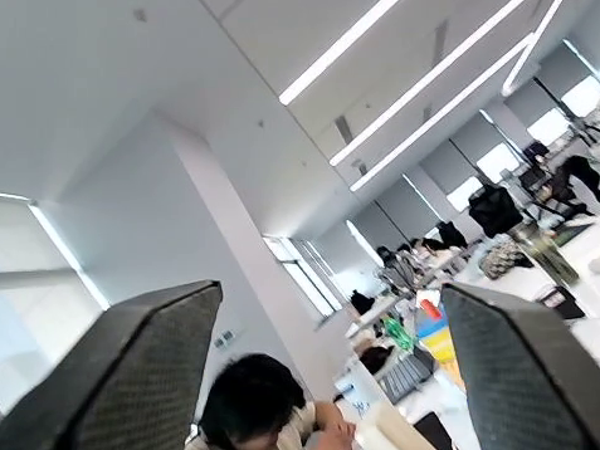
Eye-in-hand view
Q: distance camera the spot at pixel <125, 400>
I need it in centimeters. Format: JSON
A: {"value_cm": 5.9}
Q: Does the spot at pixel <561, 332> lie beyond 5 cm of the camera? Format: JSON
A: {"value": true}
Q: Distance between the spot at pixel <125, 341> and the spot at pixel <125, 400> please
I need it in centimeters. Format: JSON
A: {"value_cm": 0.9}
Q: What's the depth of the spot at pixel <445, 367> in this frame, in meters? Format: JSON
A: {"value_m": 0.489}
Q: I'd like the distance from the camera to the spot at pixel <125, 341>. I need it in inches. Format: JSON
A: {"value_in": 2.5}
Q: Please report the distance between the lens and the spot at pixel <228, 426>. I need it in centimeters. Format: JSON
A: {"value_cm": 89.7}
